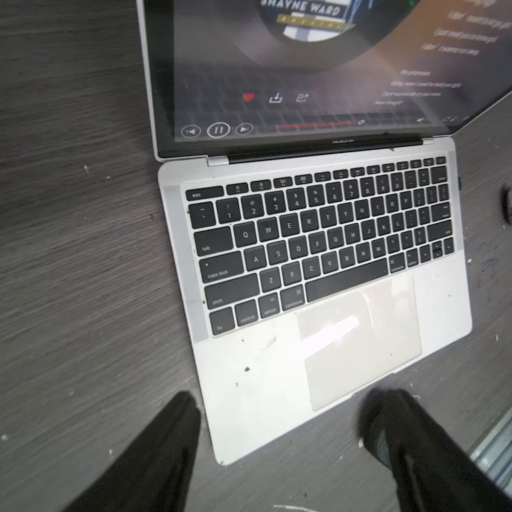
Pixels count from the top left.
Query: What lateral offset separates the laptop at pixel (311, 102) from the gripper's fingertips? Report lengths in inches.
Result: 0.6 right
Query: Tell me how much farther the gripper must advance to line up with the laptop at pixel (311, 102). Report lengths in inches. Digits only.
Result: 5.4
Query: up/down in my cam frame to face the laptop at pixel (311, 102)
Result: up
